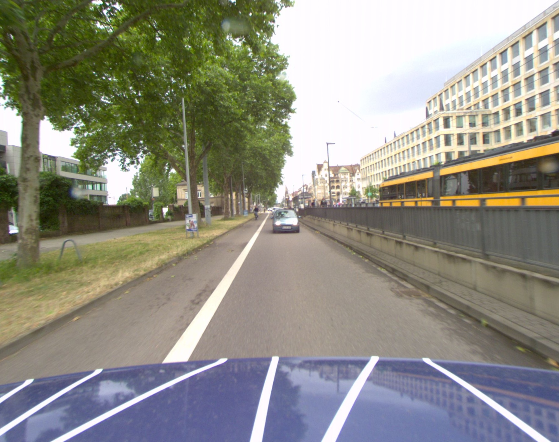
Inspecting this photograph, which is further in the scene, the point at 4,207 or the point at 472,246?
the point at 4,207

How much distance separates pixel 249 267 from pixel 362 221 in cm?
472

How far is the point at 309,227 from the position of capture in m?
22.1

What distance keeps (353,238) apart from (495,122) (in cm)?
6873

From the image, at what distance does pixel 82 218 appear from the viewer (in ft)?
75.2

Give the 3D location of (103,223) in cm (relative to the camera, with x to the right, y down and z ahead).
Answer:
(-1540, 18, 2549)

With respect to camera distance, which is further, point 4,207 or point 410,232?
point 4,207

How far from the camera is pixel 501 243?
418cm

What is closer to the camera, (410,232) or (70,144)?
(410,232)

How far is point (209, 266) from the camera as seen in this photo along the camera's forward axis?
8.64 m

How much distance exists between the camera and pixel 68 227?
2131 cm

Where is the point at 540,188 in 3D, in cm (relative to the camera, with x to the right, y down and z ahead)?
(1074, -136, 1225)

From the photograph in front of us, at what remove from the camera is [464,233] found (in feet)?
16.3

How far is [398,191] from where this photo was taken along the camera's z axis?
86.4 ft

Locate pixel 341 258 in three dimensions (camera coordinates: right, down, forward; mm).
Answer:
(1944, 1158, 9377)

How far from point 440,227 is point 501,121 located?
7071 centimetres

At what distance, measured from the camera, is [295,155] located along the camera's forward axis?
3998 cm

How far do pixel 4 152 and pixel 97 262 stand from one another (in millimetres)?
67221

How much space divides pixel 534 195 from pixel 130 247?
57.2 feet

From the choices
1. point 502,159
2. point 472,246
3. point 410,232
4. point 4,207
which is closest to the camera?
point 472,246

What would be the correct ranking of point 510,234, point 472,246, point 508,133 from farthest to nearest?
point 508,133 > point 472,246 > point 510,234

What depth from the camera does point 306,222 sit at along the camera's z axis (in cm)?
2573

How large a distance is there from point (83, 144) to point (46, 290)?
23232 millimetres
